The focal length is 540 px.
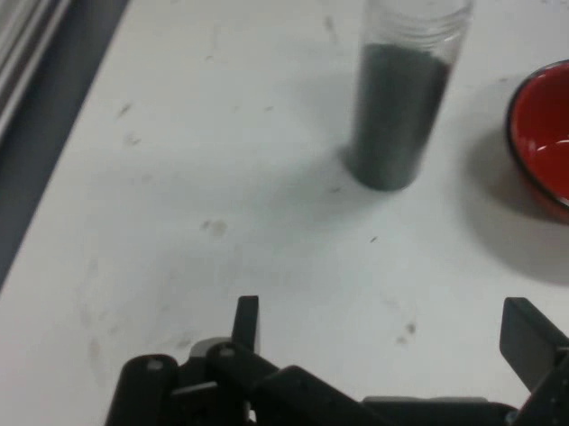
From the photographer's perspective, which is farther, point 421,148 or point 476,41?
point 476,41

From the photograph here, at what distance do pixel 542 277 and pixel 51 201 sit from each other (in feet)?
1.317

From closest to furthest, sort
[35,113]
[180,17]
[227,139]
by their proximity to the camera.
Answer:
[227,139] < [180,17] < [35,113]

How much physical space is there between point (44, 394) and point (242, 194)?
0.211 meters

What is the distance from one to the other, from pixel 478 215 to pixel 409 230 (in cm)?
5.7

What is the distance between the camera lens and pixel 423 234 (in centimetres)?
43.8

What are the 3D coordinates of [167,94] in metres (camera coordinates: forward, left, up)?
(0.519, 0.111, 0.113)

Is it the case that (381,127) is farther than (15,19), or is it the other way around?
(15,19)

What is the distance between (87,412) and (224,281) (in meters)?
0.131

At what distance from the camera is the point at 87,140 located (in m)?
0.499

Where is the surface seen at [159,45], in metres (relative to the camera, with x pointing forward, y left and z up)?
(0.549, 0.125, 0.168)

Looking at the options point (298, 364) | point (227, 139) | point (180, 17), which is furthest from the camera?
point (180, 17)

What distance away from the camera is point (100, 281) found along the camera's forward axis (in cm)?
43.1

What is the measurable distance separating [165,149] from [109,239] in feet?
0.312

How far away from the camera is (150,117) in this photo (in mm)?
507

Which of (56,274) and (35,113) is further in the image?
(35,113)

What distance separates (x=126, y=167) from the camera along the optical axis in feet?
1.581

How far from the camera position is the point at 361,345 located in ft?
1.306

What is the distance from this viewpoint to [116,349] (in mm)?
404

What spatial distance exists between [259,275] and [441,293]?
0.140 meters

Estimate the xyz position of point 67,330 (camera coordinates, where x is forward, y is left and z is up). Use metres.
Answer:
(0.413, 0.163, -0.088)

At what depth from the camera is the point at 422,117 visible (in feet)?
1.251

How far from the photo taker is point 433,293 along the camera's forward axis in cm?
41.5
